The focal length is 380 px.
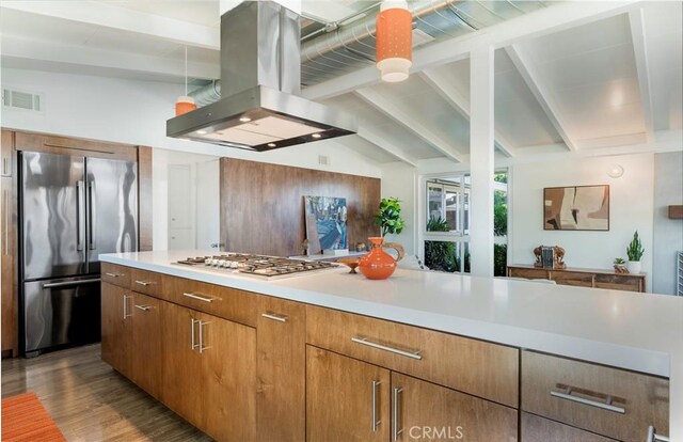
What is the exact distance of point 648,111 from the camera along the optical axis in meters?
4.09

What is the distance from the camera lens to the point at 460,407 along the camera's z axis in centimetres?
118

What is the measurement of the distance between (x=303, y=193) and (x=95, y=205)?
9.89ft

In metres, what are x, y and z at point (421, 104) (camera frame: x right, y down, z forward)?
(1.04, -1.52, 4.98)

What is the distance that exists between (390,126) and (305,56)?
2940 millimetres

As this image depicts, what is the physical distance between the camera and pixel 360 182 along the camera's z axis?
7.32m

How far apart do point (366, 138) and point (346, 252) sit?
1.94 meters

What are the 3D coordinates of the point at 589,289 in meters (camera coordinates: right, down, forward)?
(1.07, 0.30, 1.65)

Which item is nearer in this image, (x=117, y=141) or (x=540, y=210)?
(x=117, y=141)

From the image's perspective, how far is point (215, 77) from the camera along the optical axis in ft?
13.4

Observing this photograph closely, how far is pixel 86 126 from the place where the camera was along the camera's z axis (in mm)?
3902

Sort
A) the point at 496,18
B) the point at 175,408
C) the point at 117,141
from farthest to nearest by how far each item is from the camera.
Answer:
the point at 117,141, the point at 496,18, the point at 175,408

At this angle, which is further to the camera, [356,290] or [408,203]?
[408,203]

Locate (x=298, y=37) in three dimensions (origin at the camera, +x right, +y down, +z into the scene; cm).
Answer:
(-28, -117, 244)

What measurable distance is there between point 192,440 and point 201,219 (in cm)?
362

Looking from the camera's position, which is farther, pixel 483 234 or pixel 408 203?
pixel 408 203

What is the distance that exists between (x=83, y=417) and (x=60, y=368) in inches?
42.9

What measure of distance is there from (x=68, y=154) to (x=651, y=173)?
6826mm

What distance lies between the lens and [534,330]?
3.43ft

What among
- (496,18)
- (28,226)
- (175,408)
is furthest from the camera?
(28,226)

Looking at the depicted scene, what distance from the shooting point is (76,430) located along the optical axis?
7.40 ft

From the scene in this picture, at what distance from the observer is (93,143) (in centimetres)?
398

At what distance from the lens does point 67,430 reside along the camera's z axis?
225 centimetres
